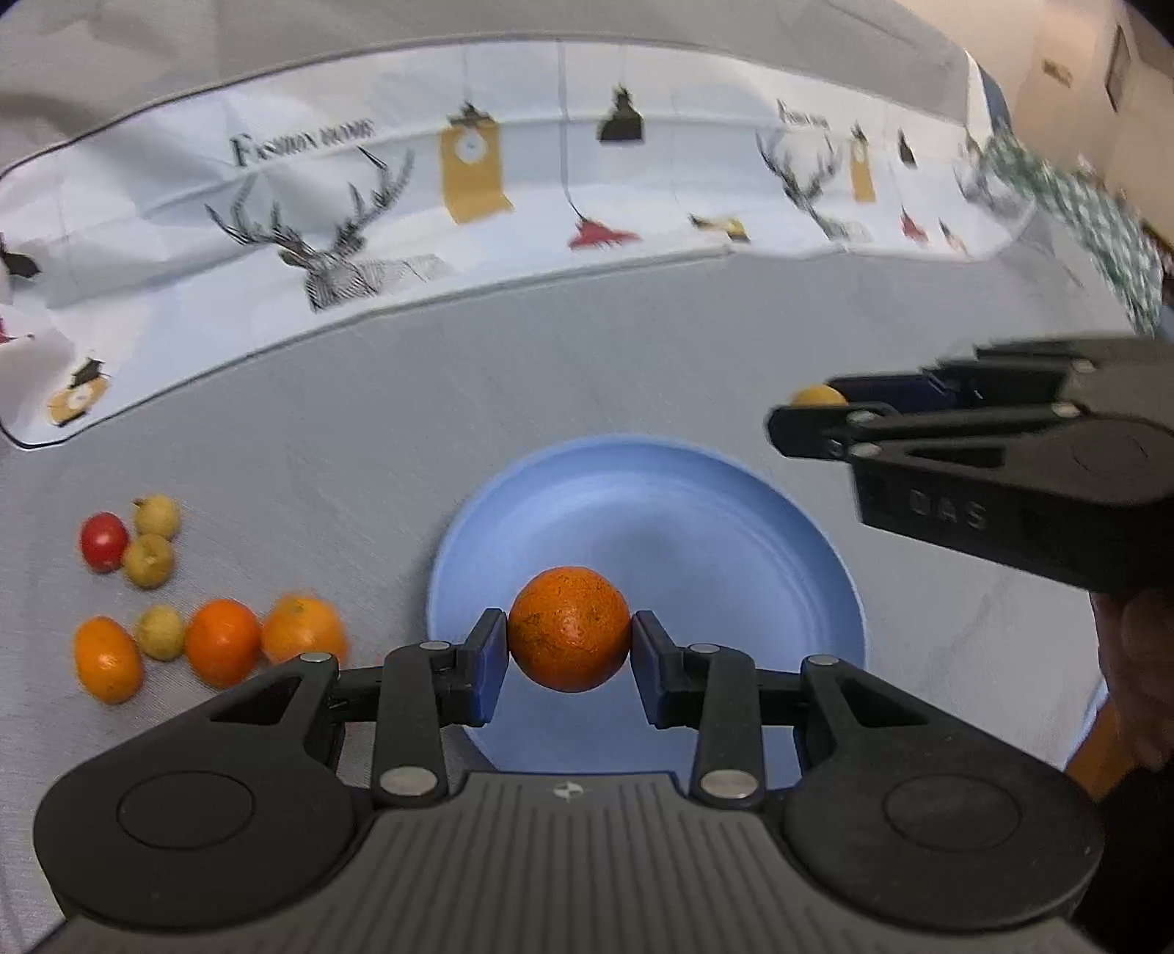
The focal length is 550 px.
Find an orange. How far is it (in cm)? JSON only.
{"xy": [569, 630], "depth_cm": 13.8}
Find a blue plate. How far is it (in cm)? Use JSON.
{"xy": [703, 544], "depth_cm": 27.5}
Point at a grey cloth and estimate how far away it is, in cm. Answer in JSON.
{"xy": [323, 461], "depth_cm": 28.5}
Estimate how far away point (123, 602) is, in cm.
20.7
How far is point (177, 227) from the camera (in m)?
0.326
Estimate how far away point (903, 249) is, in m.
0.661
